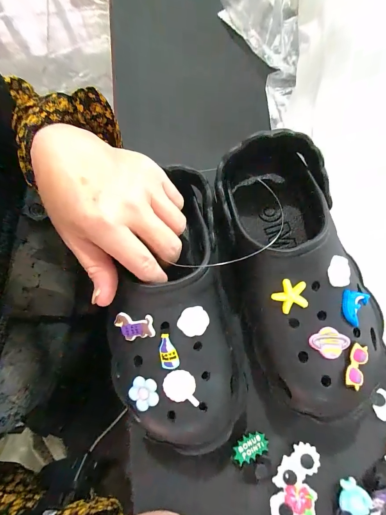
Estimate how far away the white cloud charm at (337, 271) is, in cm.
20.4
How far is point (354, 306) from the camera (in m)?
0.205
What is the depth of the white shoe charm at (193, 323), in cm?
19.8
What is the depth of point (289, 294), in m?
0.195
